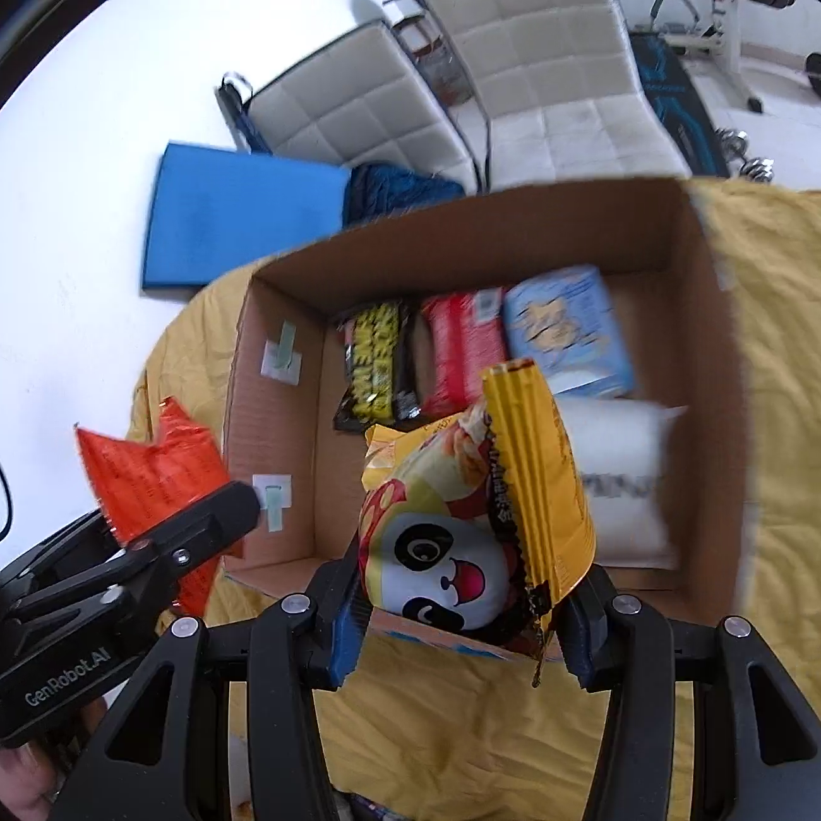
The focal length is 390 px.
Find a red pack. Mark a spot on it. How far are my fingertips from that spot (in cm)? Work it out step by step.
Where the fingertips would meet: pixel (460, 536), depth ≈ 12.9 cm
Red pack: pixel (463, 323), depth ≈ 27.8 cm
Ahead = object depth − fingertip depth = 27.8 − 12.9 = 14.9 cm
Right of the fingertips ≈ 0.3 cm
Down from the fingertips ≈ -11.4 cm
Straight-line distance = √(ahead² + right² + down²) = √(14.9² + 0.3² + (-11.4)²) = 18.8 cm
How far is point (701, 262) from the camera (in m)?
0.172
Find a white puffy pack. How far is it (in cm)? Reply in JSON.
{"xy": [618, 437], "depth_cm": 19.6}
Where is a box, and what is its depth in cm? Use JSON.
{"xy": [639, 229], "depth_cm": 21.2}
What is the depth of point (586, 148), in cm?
63.0
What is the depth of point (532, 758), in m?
0.240
